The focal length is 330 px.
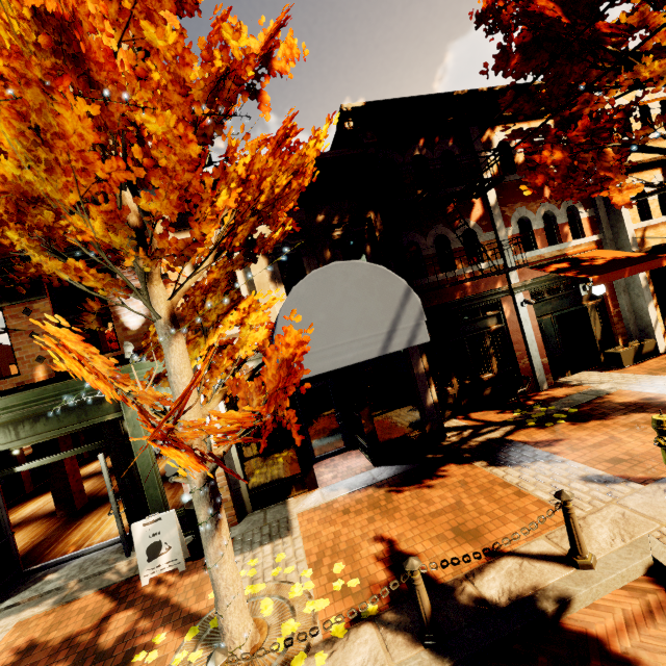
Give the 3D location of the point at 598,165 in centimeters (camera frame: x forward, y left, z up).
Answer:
(599, -478, 301)

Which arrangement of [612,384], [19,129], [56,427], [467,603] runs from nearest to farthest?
[19,129] → [467,603] → [56,427] → [612,384]

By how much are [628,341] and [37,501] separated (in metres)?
22.6

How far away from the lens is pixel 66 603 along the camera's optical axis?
598 cm

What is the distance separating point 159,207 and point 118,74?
106 centimetres

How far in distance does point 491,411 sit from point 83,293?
73.6 ft

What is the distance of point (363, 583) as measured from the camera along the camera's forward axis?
4.57 meters

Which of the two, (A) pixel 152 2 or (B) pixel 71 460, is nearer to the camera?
(A) pixel 152 2

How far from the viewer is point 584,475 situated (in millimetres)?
5562

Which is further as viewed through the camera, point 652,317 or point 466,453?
point 652,317

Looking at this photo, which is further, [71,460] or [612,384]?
[71,460]

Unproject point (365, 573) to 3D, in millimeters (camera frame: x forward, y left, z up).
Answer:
(4723, -465, -3417)

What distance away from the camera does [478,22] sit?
10.7m

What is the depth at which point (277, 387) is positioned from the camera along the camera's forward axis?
10.4 feet

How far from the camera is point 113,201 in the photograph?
119 inches

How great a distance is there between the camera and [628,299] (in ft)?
36.7

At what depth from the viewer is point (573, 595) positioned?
3557mm

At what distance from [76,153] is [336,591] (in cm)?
576

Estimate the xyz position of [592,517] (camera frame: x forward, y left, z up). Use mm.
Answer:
(4586, -3576, -2544)

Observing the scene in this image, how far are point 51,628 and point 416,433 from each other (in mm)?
7645

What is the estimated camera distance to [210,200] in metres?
3.31

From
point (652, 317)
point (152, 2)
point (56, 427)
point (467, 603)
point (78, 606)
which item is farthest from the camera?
point (652, 317)

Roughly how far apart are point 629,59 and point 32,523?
18923mm
